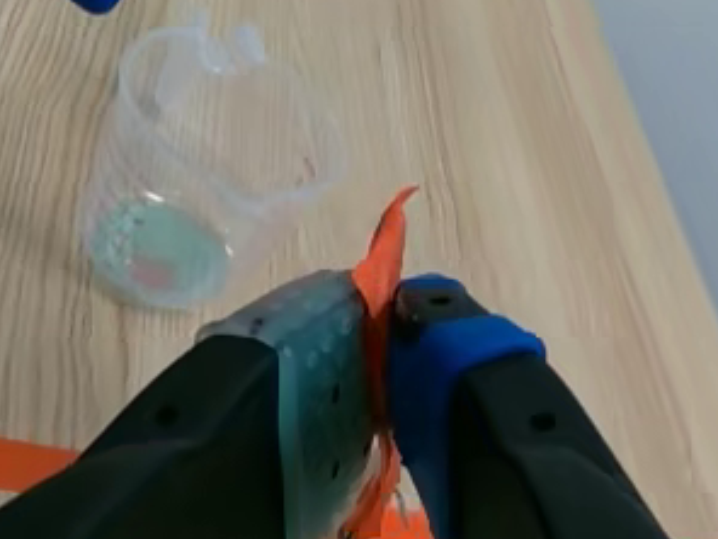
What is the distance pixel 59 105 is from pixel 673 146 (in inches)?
27.05

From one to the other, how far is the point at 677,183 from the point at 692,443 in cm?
50.9

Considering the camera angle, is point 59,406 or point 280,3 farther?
point 280,3

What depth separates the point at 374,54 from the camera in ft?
2.06

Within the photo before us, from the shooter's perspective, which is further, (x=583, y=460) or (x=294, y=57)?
(x=294, y=57)

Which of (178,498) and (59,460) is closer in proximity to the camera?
(178,498)

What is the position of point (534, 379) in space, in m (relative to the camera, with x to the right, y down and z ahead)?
(0.018, 0.012, 0.098)

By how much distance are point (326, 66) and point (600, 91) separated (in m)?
0.28

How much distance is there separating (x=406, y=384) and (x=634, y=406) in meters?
0.44

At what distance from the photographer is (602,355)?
54.2cm

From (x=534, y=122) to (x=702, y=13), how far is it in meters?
0.33

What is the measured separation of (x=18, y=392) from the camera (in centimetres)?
35.5

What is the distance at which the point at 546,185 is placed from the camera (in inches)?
24.87

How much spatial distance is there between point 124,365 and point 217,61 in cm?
13.2

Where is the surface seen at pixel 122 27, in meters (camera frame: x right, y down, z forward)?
(-0.123, -0.127, 0.519)

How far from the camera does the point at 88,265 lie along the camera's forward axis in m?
0.41

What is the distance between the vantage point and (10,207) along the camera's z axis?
407 mm

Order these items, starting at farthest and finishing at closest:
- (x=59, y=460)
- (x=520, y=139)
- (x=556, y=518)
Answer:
(x=520, y=139) > (x=59, y=460) > (x=556, y=518)

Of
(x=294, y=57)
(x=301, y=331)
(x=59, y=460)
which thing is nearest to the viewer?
(x=301, y=331)

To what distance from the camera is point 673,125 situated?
3.124 ft

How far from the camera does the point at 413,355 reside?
114 millimetres

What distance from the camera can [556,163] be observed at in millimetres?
660

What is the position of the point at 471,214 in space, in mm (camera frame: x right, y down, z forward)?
(68, -33, 567)
